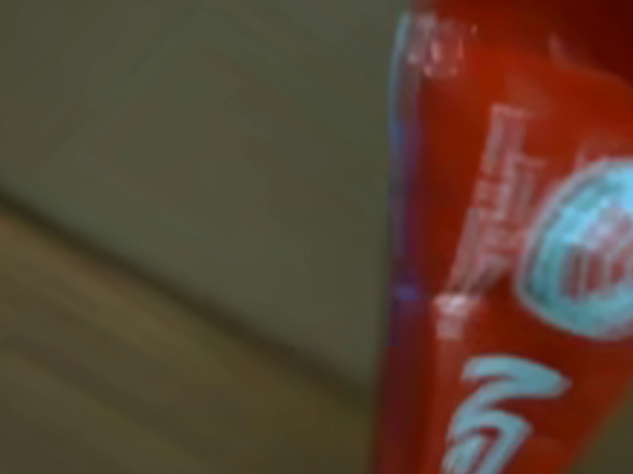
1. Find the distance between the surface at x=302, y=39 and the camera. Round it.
20 cm
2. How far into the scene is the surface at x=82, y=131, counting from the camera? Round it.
24 cm
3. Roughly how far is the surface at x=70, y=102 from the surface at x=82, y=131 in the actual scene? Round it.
1 cm
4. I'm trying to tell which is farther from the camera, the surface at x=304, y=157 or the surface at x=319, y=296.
the surface at x=319, y=296
